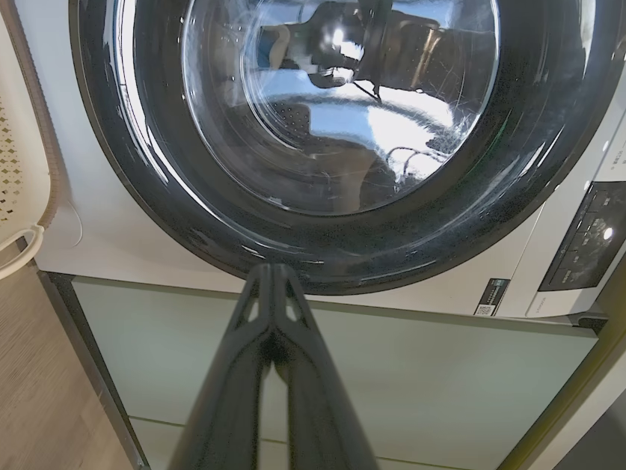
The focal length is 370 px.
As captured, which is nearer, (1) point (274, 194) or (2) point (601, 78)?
(2) point (601, 78)

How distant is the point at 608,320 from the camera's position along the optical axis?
0.507 meters

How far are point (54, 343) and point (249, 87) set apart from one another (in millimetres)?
613

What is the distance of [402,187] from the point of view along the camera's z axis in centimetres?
42.1

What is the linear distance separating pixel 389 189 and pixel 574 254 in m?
0.231

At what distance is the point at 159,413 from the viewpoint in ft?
2.527

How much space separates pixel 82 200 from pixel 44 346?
1.115ft

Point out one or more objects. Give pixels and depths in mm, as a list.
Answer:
- door (349, 87): 373 mm

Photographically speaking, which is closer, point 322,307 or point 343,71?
point 343,71

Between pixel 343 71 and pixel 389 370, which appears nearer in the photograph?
pixel 343 71

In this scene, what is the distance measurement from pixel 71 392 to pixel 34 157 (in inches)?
21.41

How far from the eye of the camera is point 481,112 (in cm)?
37.4

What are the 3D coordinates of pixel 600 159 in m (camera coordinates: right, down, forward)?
(0.287, -0.076, 0.386)

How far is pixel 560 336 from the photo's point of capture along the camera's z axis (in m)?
0.514

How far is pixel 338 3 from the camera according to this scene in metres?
0.332

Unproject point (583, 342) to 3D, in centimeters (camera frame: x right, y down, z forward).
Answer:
(35.6, 14.2, 51.6)

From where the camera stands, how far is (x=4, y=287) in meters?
0.509

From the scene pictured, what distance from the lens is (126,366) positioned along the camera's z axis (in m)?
0.681
